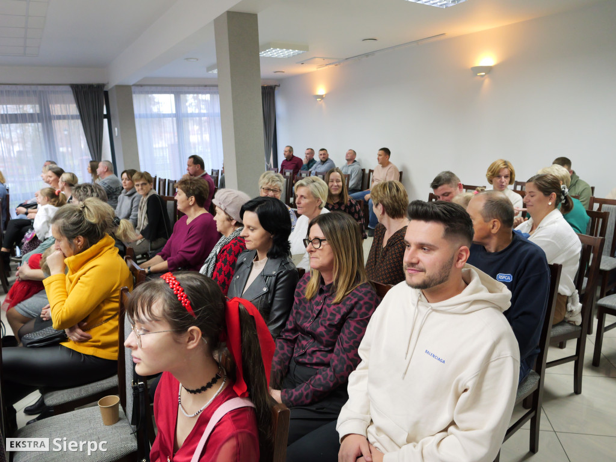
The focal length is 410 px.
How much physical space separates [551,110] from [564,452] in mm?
4697

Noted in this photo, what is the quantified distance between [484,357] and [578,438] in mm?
1368

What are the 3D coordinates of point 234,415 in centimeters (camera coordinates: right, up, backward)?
(-17, -43, -95)

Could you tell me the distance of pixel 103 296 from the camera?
179cm

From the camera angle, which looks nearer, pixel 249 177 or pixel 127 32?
pixel 249 177

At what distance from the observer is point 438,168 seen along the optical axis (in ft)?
22.5

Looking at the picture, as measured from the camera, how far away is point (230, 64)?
3705mm

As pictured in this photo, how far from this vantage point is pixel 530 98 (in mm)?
5449

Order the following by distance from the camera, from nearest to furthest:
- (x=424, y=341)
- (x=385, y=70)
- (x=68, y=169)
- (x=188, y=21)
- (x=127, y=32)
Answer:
1. (x=424, y=341)
2. (x=188, y=21)
3. (x=127, y=32)
4. (x=385, y=70)
5. (x=68, y=169)

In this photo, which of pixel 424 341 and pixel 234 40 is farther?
pixel 234 40

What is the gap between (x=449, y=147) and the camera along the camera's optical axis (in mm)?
6633

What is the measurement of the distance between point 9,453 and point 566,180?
407 cm

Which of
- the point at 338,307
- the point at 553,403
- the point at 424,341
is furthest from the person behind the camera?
the point at 553,403

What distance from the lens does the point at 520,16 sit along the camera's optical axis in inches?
202

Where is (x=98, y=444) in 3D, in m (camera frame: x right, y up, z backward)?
(-0.70, -0.71, -1.35)

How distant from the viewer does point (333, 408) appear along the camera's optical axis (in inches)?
58.9

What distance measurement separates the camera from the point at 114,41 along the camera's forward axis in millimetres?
6344

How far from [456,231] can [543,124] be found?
5.12 m

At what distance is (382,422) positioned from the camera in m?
1.24

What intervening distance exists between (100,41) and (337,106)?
4.75 metres

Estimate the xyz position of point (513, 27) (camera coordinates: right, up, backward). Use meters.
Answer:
(2.78, 2.75, -5.50)

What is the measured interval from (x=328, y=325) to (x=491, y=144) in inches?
214

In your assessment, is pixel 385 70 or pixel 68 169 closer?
pixel 385 70
